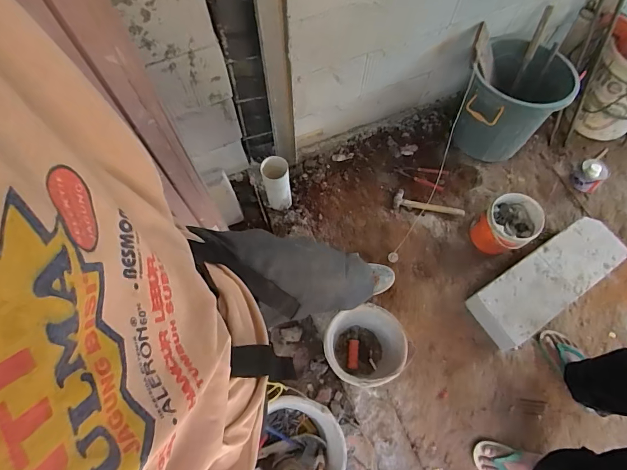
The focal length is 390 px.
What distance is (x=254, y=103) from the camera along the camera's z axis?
1388 millimetres

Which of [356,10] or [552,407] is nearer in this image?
[356,10]

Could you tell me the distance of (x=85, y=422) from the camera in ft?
0.64

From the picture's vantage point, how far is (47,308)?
180 millimetres

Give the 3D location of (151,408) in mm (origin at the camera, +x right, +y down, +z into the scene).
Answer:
(-101, 109, 242)

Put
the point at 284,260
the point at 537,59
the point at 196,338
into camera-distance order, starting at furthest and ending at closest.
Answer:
the point at 537,59
the point at 284,260
the point at 196,338

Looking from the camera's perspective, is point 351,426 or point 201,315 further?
point 351,426

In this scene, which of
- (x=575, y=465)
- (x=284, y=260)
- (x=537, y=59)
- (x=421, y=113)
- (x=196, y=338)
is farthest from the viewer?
(x=421, y=113)

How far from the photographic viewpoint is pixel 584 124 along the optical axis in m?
1.59

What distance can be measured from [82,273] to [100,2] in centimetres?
49.6

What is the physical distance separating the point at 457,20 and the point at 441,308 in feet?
3.14

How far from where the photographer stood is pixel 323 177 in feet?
5.16

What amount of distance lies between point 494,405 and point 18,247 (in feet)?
4.62

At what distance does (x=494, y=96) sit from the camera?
4.269 ft

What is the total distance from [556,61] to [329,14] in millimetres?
936

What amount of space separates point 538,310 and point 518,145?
2.042 feet

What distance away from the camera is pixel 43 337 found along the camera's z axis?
0.18m

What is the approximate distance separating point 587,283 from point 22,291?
1548 mm

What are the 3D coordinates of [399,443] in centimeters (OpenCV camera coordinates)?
(26.8, 65.2, 120.2)

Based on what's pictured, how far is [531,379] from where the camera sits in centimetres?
127.4

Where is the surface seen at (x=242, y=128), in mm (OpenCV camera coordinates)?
(-240, -359, 1297)

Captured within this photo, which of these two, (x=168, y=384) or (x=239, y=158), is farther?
(x=239, y=158)

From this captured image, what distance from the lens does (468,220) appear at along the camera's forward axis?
1.48m
